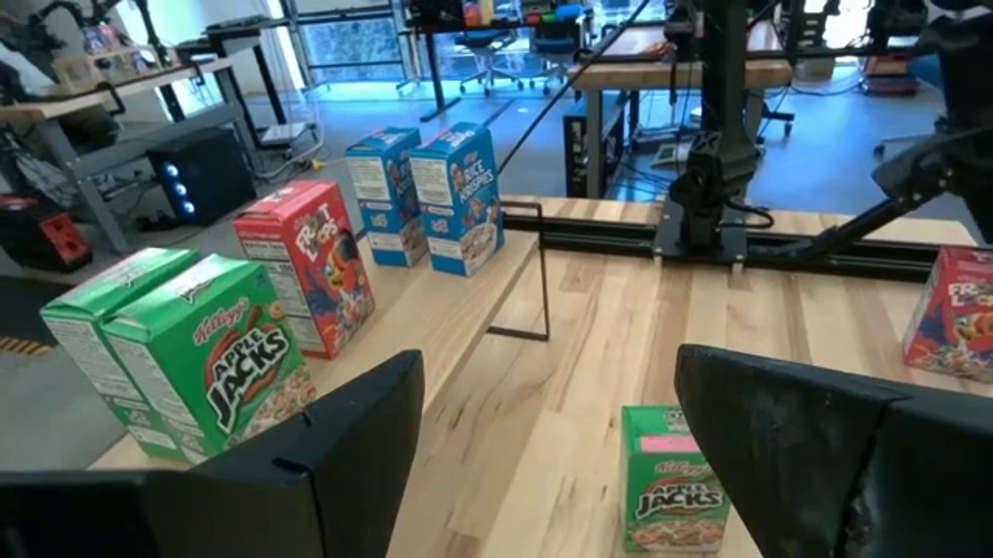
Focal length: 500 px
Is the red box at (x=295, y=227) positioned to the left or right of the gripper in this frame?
left
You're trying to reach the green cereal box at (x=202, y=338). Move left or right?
left
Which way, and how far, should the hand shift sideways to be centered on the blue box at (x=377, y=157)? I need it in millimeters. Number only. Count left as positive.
119
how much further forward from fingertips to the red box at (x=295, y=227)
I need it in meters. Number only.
0.24
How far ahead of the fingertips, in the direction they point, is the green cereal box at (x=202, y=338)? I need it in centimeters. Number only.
14
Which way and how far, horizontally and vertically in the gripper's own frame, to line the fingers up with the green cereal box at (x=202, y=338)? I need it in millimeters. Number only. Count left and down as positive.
[165, 59]
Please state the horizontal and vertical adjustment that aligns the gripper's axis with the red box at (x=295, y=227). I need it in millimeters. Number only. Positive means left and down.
[152, 25]
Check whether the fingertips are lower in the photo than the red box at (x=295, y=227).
yes
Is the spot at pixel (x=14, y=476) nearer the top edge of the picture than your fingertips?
no
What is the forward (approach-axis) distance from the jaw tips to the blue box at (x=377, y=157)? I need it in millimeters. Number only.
353
